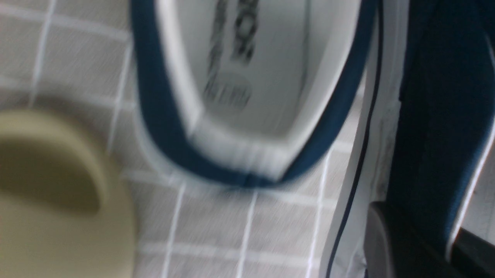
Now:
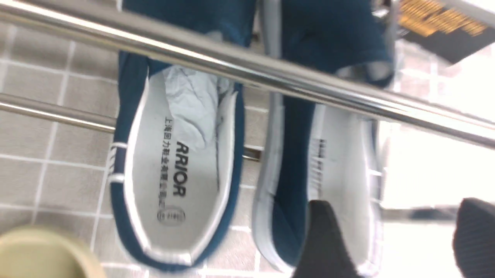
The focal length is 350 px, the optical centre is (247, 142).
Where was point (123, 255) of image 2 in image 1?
[152, 160]
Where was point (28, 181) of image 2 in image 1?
[23, 48]
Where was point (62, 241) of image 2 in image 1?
[69, 131]
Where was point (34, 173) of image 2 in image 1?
[32, 35]
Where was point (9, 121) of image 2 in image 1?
out of view
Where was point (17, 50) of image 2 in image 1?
out of view
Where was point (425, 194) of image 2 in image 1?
out of view
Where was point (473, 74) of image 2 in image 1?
out of view
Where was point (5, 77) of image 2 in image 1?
out of view
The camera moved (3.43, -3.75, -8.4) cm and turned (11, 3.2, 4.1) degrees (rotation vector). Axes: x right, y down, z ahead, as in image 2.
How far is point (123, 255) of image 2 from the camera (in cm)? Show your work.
Same point in image 1: (152, 160)
Lens distortion: small
Without the rotation = (152, 160) rotated by (-11, -3.2, -4.1) degrees = (131, 238)
Shift in y = 238 - 255 = -17 px
Pixels from centre = 238 - 142 = 96 px
Depth = (focal length * move down - pixels from centre * move ahead) / shift = (350 * (-3.75) - 96 * (-8.4)) / (-17) = (-1312.5 - (-806.4)) / (-17) = -506.1 / (-17) = 29.8 cm
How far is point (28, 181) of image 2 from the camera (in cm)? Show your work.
Same point in image 1: (23, 48)
Lens distortion: small
Without the rotation = (23, 48) rotated by (-11, -3.2, -4.1) degrees = (-3, 132)
Shift in y = 132 - 181 = -49 px
Pixels from centre = 132 - 142 = -10 px
Depth = (focal length * move down - pixels from centre * move ahead) / shift = (350 * (-3.75) - (-10) * (-8.4)) / (-49) = (-1312.5 - 84) / (-49) = -1396.5 / (-49) = 28.5 cm
